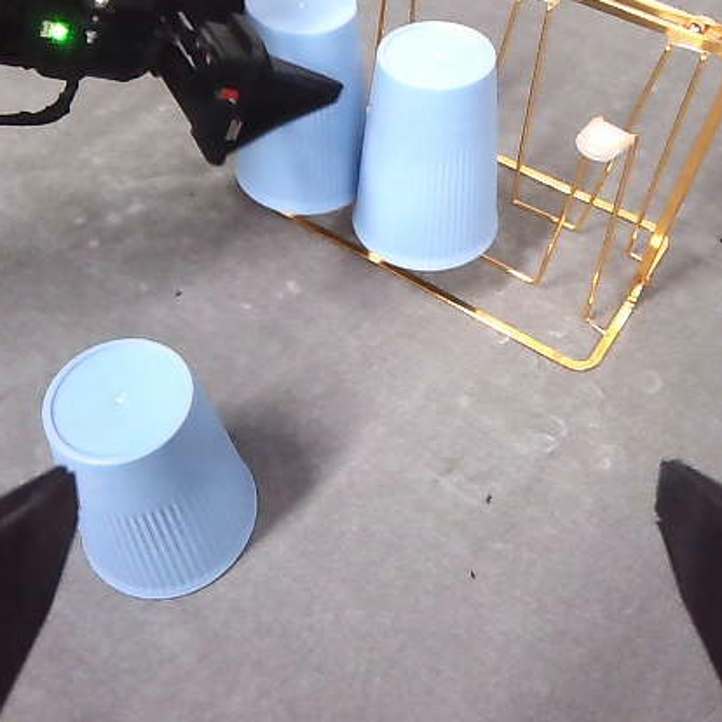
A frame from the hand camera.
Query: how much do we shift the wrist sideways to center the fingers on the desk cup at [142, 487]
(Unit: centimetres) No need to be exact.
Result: left 8
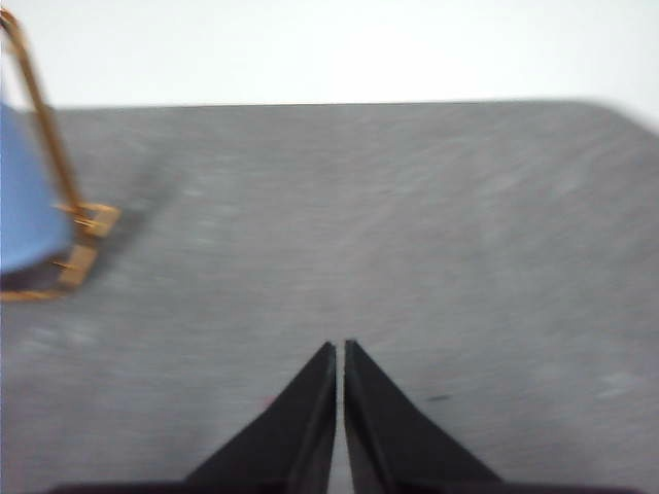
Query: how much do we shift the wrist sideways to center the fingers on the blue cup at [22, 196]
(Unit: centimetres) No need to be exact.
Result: left 19
